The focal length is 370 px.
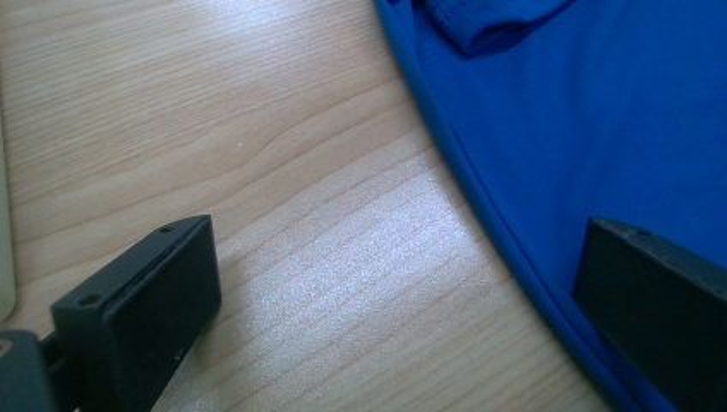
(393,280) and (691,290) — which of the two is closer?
(691,290)

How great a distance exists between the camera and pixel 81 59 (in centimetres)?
13.6

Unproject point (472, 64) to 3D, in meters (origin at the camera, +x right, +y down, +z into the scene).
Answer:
(0.040, -0.051, 0.135)

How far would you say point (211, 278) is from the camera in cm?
8.2

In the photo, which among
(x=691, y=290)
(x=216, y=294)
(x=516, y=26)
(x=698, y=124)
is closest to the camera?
(x=691, y=290)

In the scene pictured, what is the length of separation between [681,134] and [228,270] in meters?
0.142

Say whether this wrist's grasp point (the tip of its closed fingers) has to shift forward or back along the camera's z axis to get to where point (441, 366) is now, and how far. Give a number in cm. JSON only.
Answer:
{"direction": "back", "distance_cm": 2.3}

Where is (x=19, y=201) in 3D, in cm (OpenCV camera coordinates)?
(-10.2, -0.1, 11.0)

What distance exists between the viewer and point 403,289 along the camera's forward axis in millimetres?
98

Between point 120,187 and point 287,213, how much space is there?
0.052 metres

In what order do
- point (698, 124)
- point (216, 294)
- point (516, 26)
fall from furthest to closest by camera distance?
point (516, 26), point (698, 124), point (216, 294)

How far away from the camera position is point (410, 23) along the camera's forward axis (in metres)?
0.139

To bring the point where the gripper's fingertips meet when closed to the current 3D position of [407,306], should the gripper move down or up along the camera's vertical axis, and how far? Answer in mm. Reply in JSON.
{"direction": "down", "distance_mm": 19}

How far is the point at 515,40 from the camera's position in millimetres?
137

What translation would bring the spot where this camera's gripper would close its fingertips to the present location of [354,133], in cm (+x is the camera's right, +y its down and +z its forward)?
(-1.3, -3.0, 0.8)

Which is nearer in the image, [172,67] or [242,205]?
[242,205]

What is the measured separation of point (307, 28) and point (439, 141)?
7.2cm

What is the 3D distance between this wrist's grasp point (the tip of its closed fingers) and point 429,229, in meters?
0.011

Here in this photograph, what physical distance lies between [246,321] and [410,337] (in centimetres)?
4.2

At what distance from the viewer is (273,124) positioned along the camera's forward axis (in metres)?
0.122

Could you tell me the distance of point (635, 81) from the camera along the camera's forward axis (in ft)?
0.411

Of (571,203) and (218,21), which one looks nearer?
(571,203)

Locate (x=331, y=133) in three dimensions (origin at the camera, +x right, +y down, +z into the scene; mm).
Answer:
(-10, -23, 121)

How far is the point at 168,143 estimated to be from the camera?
0.391ft

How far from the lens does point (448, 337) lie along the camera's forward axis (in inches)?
3.64

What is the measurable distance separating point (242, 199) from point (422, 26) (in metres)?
0.094

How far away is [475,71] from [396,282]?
0.083 metres
